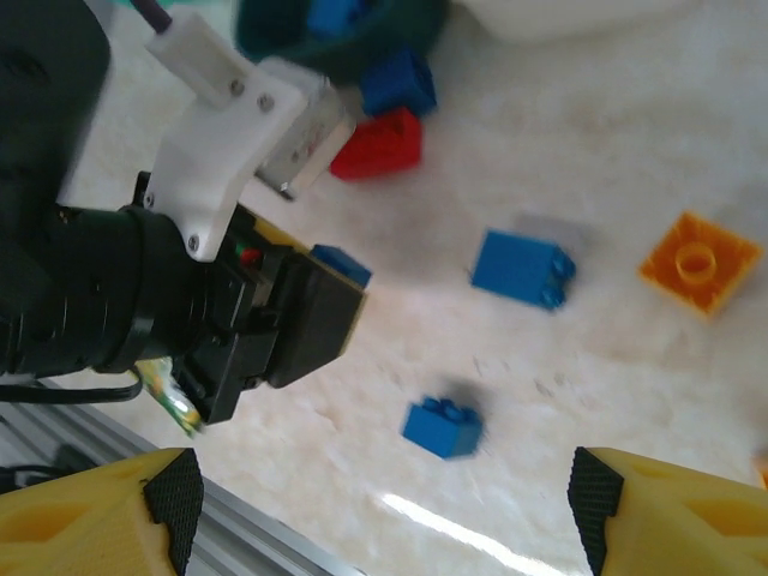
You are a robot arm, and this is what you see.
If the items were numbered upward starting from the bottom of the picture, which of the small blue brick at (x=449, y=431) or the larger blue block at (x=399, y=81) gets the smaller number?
The small blue brick.
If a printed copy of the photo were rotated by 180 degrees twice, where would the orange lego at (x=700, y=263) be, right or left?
Right.
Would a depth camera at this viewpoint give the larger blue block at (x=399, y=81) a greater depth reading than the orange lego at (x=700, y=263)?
Yes.
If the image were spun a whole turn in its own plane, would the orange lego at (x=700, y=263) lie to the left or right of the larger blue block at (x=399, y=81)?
Right.
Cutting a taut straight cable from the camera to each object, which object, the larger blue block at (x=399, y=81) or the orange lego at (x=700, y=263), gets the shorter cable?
The orange lego.
